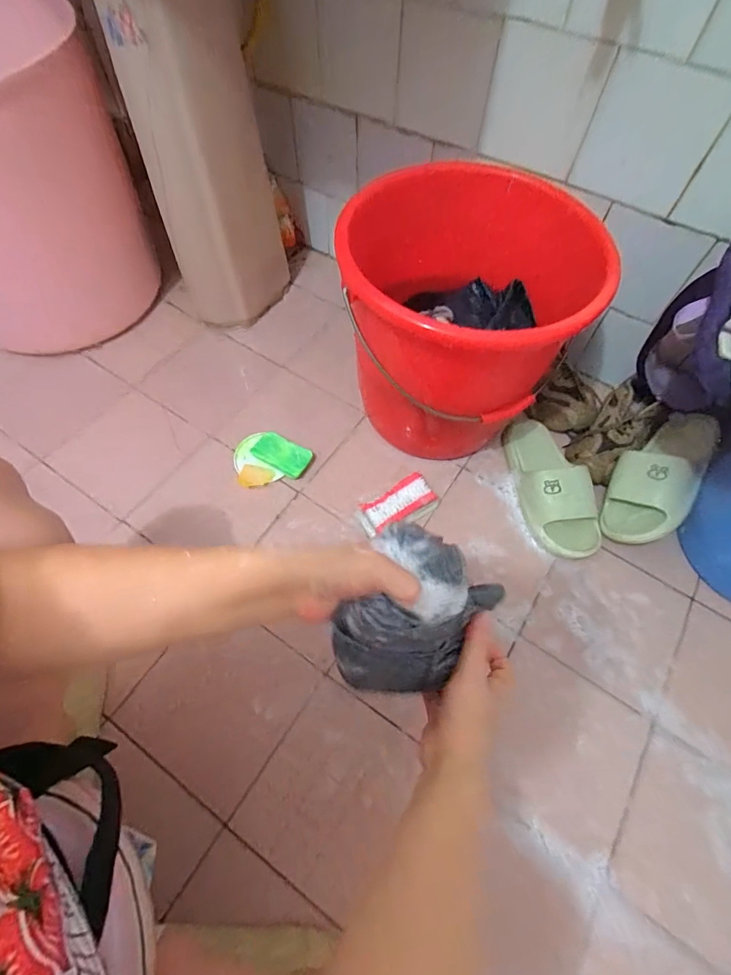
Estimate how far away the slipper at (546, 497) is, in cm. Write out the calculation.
Opposite edges: (534, 421), (572, 559)
True size parallel to the image plane ≈ 23.8 cm
Size in pixels = √((572 - 534)² + (559 - 421)²) = 143 px
Focal length ≈ 430 px
Distance = focal length · true size / size in pixels = 430 · 23.8 / 143 = 71.6 cm
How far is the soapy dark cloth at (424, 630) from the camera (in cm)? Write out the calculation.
Opposite edges: (455, 544), (357, 690)
True size parallel to the image plane ≈ 14.1 cm
Size in pixels = √((455 - 357)² + (690 - 544)²) = 176 px
Distance = focal length · true size / size in pixels = 430 · 14.1 / 176 = 34.4 cm
